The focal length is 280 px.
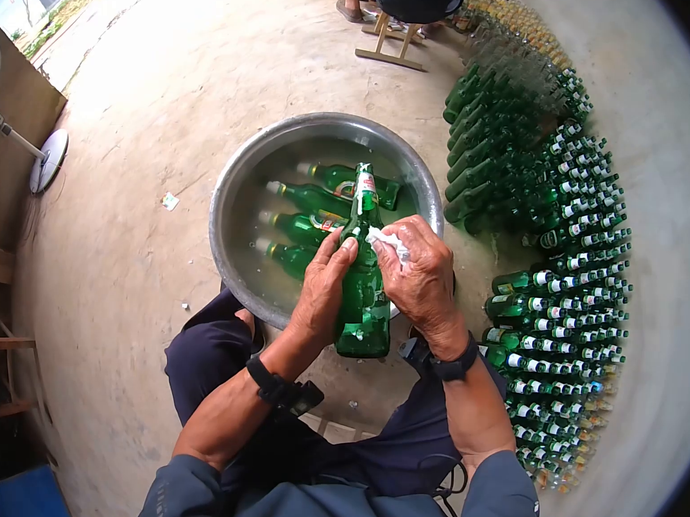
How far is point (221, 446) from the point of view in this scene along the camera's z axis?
9.72 inches

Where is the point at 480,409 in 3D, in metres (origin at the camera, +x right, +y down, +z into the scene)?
(0.166, 0.181, 0.266)

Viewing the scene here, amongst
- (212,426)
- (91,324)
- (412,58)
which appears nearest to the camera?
(212,426)

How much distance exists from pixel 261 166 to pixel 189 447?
1.827 feet

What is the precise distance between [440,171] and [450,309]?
0.768 m

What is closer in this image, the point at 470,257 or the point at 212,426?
the point at 212,426

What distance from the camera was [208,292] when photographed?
76.9 cm

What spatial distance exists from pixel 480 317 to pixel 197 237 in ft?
3.181

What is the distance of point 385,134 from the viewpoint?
0.540 meters

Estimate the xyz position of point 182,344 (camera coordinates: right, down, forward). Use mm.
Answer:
(-208, 113, 298)

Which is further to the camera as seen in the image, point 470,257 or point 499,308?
point 470,257

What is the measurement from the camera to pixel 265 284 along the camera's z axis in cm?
53.1

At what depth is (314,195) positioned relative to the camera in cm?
58.8

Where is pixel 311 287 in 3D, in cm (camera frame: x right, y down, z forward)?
(-3.7, 3.2, 30.6)

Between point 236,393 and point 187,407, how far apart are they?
0.100 meters

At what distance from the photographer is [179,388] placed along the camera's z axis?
0.288 meters

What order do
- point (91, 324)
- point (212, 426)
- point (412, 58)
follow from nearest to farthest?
point (212, 426) → point (91, 324) → point (412, 58)

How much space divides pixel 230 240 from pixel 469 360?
0.469 metres

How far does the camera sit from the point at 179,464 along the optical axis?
0.670 ft

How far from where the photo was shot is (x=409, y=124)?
929mm

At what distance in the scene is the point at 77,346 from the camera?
0.642 m

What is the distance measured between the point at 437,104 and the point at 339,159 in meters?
0.664
